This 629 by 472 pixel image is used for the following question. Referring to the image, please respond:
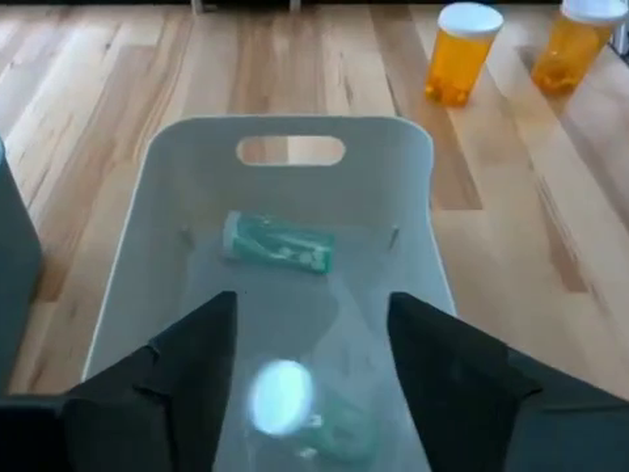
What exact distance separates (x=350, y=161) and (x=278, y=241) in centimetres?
6.4

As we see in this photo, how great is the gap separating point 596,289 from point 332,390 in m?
0.171

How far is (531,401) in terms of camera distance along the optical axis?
5.9 centimetres

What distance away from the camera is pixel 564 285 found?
26.1 cm

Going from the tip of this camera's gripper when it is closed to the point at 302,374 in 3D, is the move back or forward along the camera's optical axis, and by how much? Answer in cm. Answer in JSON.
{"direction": "forward", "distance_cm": 10.6}

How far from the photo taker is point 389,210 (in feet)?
0.822

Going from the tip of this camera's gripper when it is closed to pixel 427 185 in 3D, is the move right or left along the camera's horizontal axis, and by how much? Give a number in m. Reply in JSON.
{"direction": "right", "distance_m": 0.053}

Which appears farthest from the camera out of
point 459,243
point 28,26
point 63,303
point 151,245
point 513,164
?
point 28,26

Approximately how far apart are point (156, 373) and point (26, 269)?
0.689 feet

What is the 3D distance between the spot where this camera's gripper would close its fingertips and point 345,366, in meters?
0.121

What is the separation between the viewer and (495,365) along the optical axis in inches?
2.74

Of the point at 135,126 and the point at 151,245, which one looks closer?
the point at 151,245

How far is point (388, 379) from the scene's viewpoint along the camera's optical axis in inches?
8.58

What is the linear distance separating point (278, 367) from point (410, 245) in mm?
97

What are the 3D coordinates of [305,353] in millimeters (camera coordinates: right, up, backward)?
(-5, -62, -224)

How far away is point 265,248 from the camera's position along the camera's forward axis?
252 millimetres

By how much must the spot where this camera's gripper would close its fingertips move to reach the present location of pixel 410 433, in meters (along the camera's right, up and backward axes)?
(0.044, -0.073, -0.092)

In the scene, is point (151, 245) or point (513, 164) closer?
point (151, 245)

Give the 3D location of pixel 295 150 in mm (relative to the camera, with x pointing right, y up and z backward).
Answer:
(-15, 66, -325)

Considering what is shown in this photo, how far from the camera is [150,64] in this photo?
39.3 centimetres

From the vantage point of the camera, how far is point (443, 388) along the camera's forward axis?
79 millimetres

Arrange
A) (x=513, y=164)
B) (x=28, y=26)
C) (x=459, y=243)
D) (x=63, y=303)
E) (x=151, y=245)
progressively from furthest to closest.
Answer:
(x=28, y=26), (x=513, y=164), (x=459, y=243), (x=63, y=303), (x=151, y=245)

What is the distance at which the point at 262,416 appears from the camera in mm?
202

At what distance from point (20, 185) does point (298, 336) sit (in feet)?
0.757

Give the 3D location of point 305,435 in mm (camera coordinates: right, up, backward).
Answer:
(-4, -94, -198)

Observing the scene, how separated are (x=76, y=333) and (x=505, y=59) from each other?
434mm
